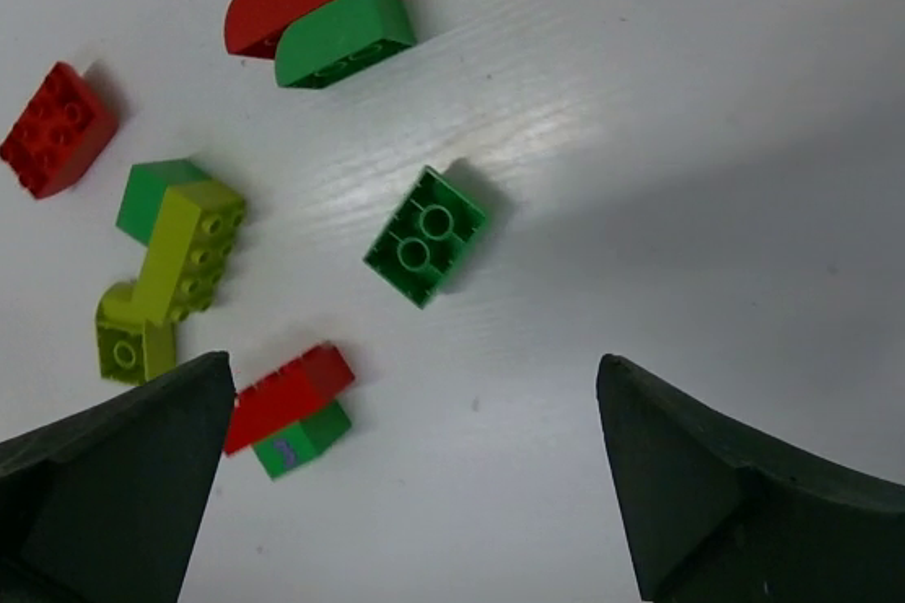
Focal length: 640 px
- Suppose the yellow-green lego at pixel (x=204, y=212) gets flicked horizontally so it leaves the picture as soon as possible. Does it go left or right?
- left
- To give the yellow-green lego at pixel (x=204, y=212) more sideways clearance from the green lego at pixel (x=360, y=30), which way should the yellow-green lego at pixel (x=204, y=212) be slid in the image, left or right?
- left
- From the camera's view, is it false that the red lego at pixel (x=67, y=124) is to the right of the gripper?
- yes
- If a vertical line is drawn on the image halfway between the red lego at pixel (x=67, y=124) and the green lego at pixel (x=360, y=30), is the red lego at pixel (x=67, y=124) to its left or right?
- left
